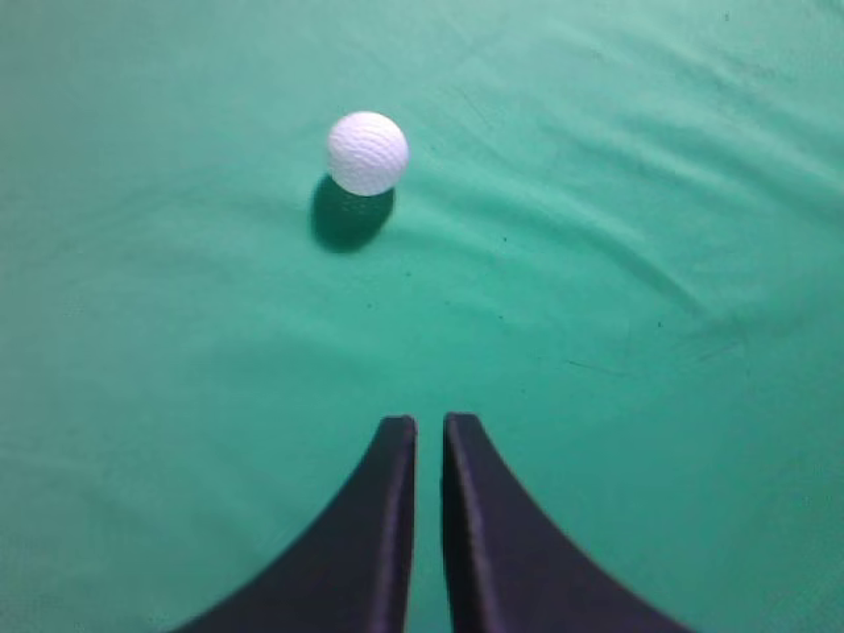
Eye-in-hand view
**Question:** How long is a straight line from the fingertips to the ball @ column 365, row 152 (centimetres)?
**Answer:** about 21.0 cm

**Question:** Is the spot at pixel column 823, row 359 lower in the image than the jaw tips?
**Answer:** no

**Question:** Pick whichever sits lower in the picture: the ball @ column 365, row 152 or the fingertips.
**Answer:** the fingertips

